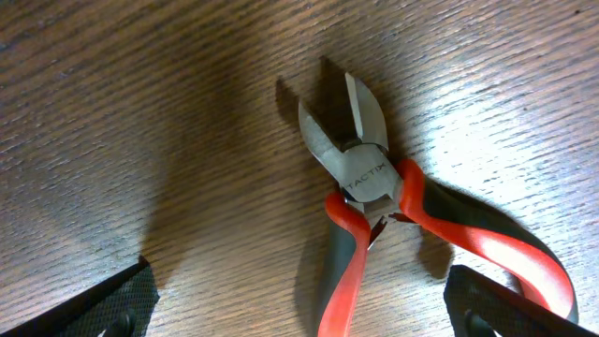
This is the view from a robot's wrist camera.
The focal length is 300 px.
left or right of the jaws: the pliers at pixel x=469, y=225 Right, judging by the image.
